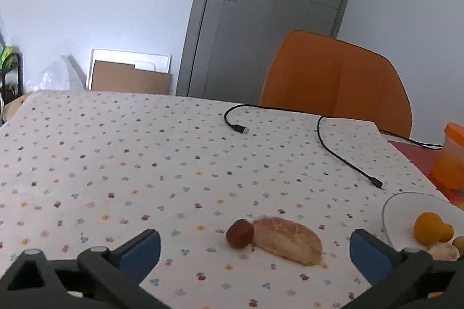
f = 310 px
Given a maximum jaw aperture of 4 centimeters, is the small fruit at 240,234 too wide to be grasped between the jaws? True or false? Answer: false
Pretend the robot grabs the small fruit at 240,234 and brings it to the orange-lidded cup. Does the gripper carry it left or right in the frame? Answer: right
Relative to the camera, is the small fruit at 240,234 closer or farther than the orange-lidded cup? Answer: closer
